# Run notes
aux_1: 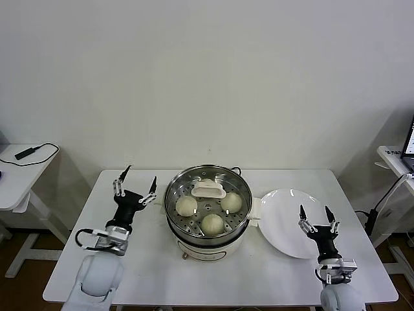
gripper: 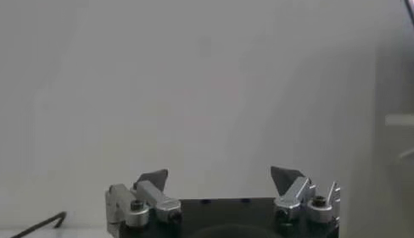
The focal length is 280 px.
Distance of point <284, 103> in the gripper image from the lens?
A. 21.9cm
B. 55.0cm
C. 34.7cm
B
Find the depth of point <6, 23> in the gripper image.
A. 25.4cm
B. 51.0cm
B
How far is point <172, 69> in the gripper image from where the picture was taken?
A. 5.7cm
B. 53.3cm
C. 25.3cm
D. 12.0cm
B
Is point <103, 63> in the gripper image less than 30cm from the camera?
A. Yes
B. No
B
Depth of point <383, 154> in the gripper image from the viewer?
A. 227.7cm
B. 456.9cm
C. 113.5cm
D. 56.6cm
D
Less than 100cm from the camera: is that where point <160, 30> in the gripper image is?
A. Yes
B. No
A
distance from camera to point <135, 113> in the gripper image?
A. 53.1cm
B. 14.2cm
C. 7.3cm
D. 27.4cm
A
